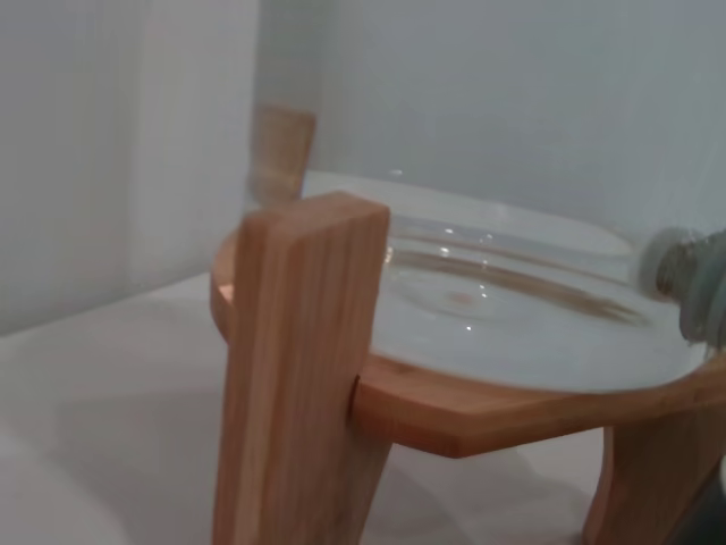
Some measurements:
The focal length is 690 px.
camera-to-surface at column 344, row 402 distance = 15.5 cm
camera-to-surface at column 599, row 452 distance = 32.8 cm
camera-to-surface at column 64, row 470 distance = 26.5 cm
